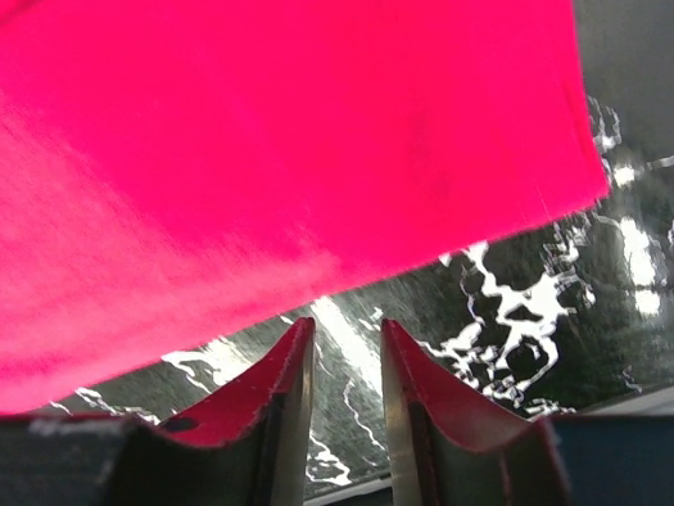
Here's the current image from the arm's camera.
Depth estimate for the surface at [502, 36], please.
A: 283 millimeters
B: 130 millimeters

B

Depth estimate for the surface at [541, 455], please.
A: 17 millimeters
B: 35 millimeters

B

Depth estimate for the surface at [488, 168], please.
A: 228 millimeters
B: 150 millimeters

B

Depth estimate for the surface at [310, 272], please.
A: 276 millimeters
B: 112 millimeters
C: 176 millimeters

C

Depth estimate for the surface at [372, 18], please.
A: 180 millimeters
B: 127 millimeters
C: 359 millimeters
D: 254 millimeters

B

Depth estimate for the surface at [407, 448], please.
A: 51 millimeters
B: 84 millimeters

B

How far from the camera would you say the surface at [338, 439] is?
A: 176 millimeters
B: 259 millimeters
C: 119 millimeters

B

